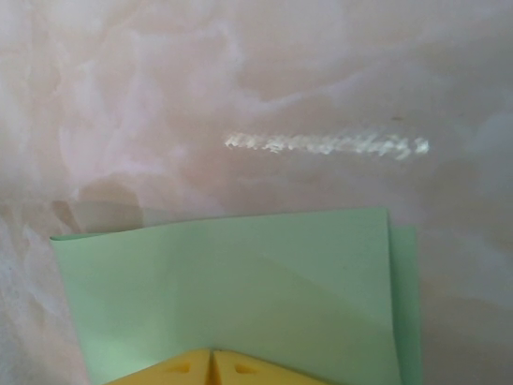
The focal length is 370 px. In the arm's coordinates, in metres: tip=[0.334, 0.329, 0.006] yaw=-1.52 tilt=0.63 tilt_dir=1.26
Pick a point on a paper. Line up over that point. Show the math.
Paper: pixel (241, 288)
Where the gripper would land: (216, 366)
Error right in the picture: about 0.009 m
Error up in the picture: about 0.024 m
Picture right, in the arm's axes = (cos(yaw), sin(yaw)) = (cos(-1.52), sin(-1.52)) = (0.051, -0.999)
Picture up, in the arm's axes = (-sin(yaw), cos(yaw)) = (0.999, 0.051)
Move = error right * picture right + error up * picture up = 0.009 * (0.051, -0.999) + 0.024 * (0.999, 0.051) = (0.024, -0.008) m
Target = tip + move = (0.334, 0.329) + (0.024, -0.008) = (0.358, 0.321) m
Length of the move = sqrt(0.024^2 + (-0.008)^2) = 0.025 m
Lined up to begin with (within 0.02 m)? 0.025 >= 0.02, so no
